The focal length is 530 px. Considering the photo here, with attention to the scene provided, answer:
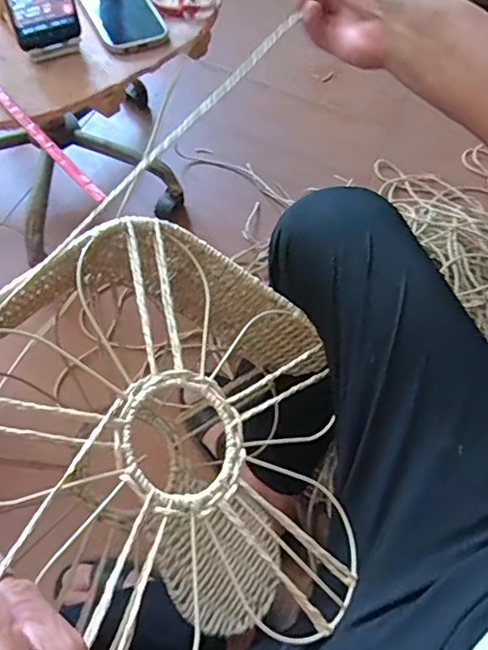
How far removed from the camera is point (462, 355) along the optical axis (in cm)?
44.5

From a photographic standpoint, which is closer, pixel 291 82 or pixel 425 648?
pixel 425 648

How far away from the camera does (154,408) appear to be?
1.658 ft

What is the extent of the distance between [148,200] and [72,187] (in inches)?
6.18

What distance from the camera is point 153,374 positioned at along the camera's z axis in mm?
399

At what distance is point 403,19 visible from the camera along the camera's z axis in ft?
1.33

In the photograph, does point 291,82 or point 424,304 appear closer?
point 424,304

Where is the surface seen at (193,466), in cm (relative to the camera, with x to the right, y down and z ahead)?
(-4.8, 13.1, 50.8)

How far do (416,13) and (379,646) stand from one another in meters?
0.46

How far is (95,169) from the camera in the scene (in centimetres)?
102.1

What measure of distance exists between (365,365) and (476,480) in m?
0.11

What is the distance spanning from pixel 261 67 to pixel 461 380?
956 mm

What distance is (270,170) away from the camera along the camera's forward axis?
1055 millimetres

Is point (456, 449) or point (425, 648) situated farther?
point (456, 449)

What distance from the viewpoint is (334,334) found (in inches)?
18.22

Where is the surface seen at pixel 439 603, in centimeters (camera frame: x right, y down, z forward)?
(13.5, 19.2, 39.4)

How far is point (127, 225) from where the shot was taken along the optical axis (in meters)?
0.43

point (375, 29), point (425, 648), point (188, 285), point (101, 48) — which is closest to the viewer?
point (425, 648)

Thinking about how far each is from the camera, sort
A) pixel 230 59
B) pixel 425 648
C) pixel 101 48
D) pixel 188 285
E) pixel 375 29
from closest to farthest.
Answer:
pixel 425 648 → pixel 375 29 → pixel 188 285 → pixel 101 48 → pixel 230 59

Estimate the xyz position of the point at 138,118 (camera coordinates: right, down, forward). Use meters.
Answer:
(-0.222, -0.433, 1.083)

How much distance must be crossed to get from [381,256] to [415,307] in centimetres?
4.9

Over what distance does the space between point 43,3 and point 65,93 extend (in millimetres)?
93

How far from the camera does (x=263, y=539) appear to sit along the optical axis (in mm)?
514
